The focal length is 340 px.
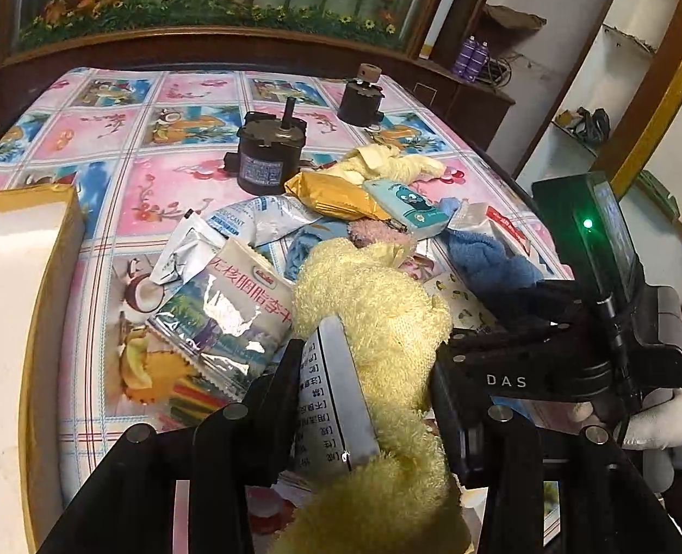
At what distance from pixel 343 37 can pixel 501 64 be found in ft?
2.713

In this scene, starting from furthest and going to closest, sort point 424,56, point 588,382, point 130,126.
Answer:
point 424,56 → point 130,126 → point 588,382

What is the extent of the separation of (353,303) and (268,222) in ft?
0.498

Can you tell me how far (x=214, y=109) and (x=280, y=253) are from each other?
29.0 cm

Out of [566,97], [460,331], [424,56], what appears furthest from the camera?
[424,56]

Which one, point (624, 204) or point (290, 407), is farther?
point (624, 204)

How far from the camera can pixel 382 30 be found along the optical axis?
1157 mm

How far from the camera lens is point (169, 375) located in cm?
17.1

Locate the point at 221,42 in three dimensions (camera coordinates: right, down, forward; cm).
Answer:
(-45.6, -84.9, 95.3)

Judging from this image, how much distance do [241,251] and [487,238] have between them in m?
0.204

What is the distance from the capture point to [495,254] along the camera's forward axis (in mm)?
260

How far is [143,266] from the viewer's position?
0.214 meters

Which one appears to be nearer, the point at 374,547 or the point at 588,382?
the point at 374,547

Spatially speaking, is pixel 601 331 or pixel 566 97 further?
pixel 566 97

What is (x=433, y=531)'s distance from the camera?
0.068 meters

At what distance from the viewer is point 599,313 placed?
0.375 ft

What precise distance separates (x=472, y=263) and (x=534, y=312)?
7.6 cm

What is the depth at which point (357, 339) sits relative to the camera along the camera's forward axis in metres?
0.115

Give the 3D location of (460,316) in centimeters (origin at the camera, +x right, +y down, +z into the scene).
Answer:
(9.7, 3.2, 26.0)

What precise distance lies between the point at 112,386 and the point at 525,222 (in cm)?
44.6

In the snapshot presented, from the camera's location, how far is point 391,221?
10.45 inches

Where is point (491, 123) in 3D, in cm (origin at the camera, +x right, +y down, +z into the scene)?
(77.4, -80.3, 148.5)

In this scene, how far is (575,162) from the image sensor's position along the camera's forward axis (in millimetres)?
1085
